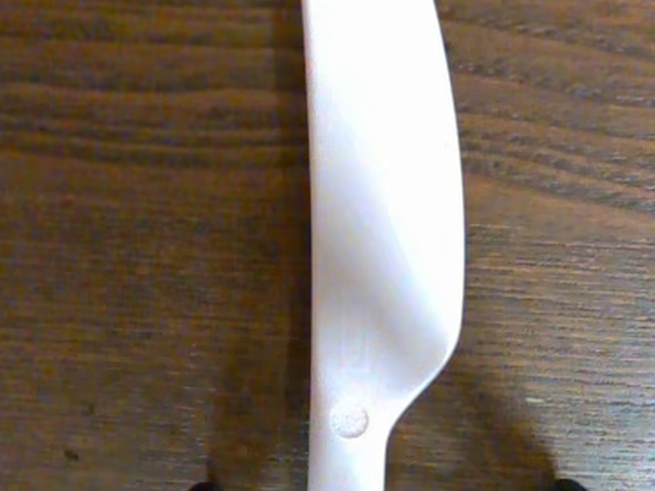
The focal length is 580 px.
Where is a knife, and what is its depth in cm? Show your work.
Pixel: (385, 175)
Edges: (314, 306), (462, 308)
Apparent span = √((462 - 314)² + (308 - 306)²) = 148 px
Actual span ≈ 2.2 cm
Distance from the camera = focal length · actual span / apparent span = 580 · 2.2 / 148 = 8.6 cm
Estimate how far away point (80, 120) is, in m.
0.084
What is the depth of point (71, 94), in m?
0.083
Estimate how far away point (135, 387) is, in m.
0.094
